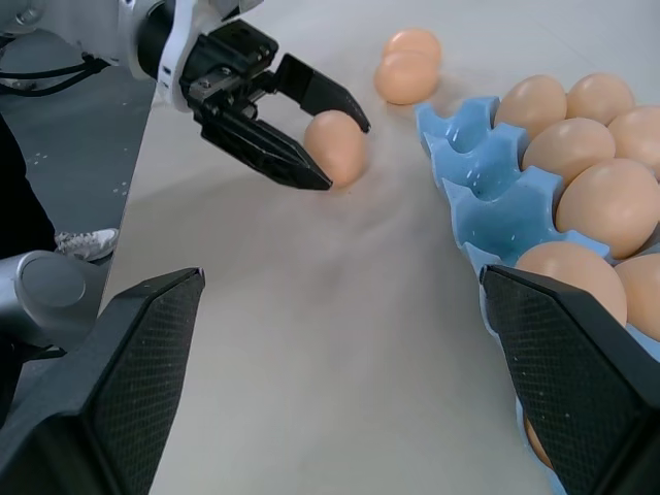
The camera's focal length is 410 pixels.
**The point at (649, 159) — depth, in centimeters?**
19 centimeters

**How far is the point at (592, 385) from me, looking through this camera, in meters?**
0.06 meters

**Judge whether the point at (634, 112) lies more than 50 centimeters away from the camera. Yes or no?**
no

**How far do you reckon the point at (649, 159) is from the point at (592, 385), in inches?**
7 inches

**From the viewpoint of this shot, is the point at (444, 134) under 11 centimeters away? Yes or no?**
no

